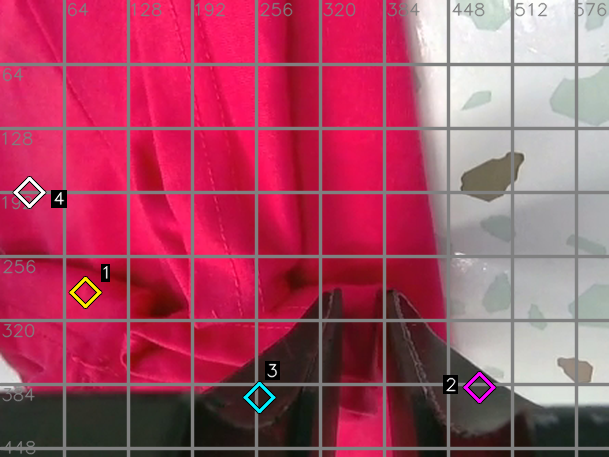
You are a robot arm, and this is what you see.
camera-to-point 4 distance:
0.233 meters.
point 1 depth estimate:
0.220 meters.
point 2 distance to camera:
0.077 meters.
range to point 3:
0.077 meters.
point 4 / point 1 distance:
0.050 meters.
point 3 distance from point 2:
0.032 meters.
